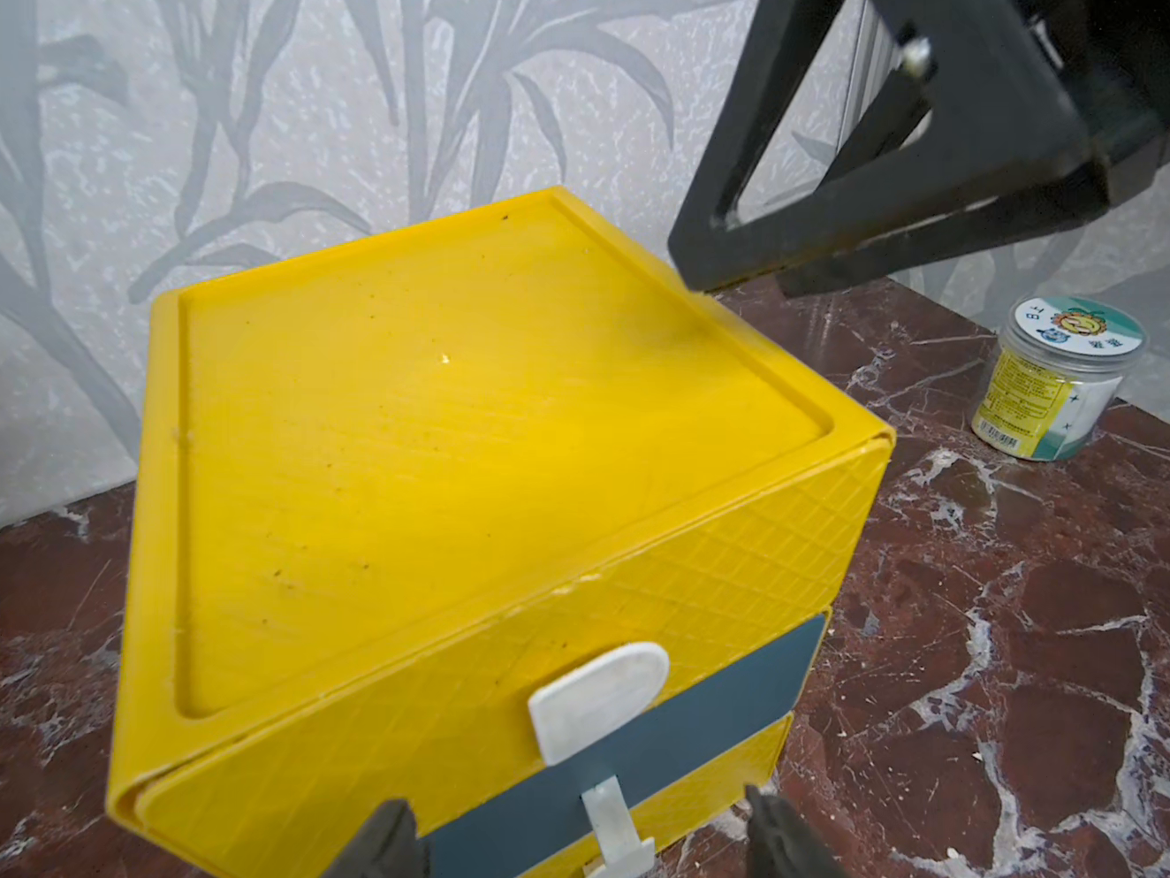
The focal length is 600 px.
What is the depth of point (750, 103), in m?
0.12
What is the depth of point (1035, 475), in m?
0.45
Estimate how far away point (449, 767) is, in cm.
14.6
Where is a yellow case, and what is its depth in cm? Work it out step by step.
Location: (487, 462)
Opposite edges: (122, 661), (736, 317)
Size in the image = sqrt((736 - 122)**2 + (661 - 317)**2) = 704 px
Physical size ~ 18.2 cm
Distance = focal length * physical size / size in the image = 600 * 18.2 / 704 = 15.5 cm
